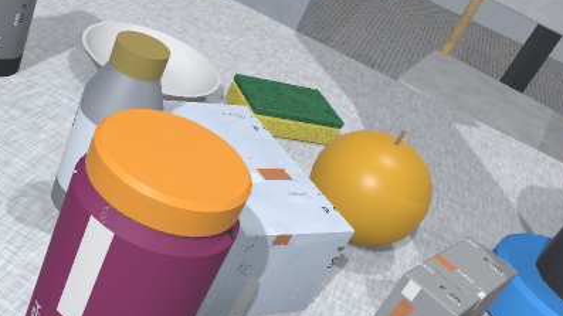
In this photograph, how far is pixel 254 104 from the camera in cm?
58.1

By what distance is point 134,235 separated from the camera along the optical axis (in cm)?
23.6

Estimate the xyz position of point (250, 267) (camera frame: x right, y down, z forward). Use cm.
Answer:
(-1.6, 5.6, 37.3)

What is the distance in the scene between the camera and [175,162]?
250 millimetres

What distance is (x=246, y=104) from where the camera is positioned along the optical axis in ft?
1.94

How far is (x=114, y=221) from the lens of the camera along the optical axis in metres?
0.24

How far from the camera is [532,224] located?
669 millimetres

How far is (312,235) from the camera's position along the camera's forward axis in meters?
0.38

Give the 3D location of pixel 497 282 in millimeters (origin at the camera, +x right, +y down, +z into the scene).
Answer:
(105, 63, 385)

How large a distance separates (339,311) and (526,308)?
0.411ft

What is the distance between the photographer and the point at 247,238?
0.36 meters

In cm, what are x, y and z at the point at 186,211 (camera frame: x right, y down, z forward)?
(-3.1, 1.7, 23.4)

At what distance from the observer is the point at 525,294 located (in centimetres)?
49.1
